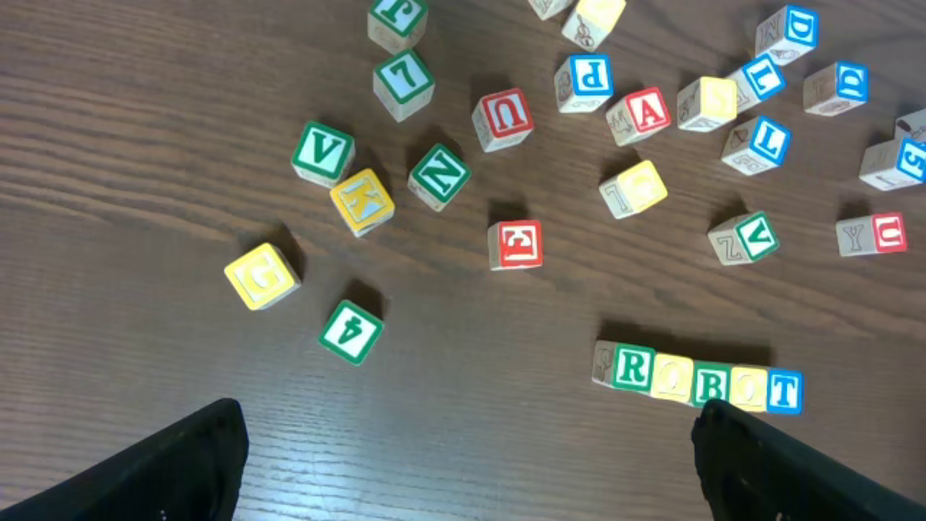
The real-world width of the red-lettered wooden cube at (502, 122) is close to 1.5in.
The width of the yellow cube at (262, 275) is 1.3in.
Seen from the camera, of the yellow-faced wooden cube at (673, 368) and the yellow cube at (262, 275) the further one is the yellow-faced wooden cube.
